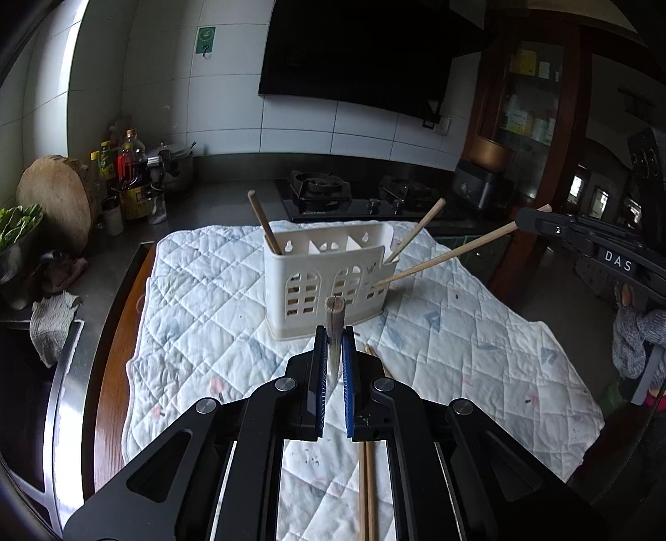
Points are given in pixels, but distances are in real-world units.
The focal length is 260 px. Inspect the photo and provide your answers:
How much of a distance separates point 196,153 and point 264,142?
0.30 metres

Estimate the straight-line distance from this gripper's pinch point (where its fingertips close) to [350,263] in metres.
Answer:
0.19

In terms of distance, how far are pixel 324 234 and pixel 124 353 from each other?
360 mm

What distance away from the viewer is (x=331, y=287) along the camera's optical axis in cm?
32.8

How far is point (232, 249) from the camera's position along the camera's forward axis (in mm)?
525

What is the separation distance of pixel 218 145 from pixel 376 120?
73.6 centimetres

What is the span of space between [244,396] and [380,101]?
1.18 meters

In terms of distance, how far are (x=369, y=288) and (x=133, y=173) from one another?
2.379 ft

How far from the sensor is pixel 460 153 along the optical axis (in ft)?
4.36

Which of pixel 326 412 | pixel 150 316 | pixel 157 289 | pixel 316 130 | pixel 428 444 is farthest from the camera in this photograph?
pixel 316 130

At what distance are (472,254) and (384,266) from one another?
87.6 cm

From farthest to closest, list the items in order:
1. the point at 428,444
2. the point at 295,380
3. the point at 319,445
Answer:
the point at 319,445
the point at 295,380
the point at 428,444

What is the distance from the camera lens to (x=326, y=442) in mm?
237

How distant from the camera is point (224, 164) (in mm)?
946

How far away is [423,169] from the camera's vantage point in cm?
129.9

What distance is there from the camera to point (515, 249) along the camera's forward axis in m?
1.10

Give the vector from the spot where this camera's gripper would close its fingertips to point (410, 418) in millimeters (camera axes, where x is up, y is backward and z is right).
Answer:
(-8, 68, 22)

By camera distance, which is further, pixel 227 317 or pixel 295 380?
pixel 227 317

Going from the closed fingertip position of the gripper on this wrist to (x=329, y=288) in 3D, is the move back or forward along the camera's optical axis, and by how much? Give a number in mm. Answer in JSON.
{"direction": "forward", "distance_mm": 197}

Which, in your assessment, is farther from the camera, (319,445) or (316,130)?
(316,130)

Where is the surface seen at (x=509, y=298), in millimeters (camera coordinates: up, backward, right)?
(-162, -1191, 966)

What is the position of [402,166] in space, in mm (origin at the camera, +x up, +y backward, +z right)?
(540, -1243, 348)

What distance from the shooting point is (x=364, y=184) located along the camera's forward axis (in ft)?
3.83

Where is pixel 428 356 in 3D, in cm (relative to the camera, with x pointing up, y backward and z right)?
(-13.4, -36.1, 14.2)

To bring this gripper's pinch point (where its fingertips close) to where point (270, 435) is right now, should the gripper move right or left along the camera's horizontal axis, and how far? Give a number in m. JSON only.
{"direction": "left", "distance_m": 0.017}

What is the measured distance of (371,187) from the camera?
1.16 m
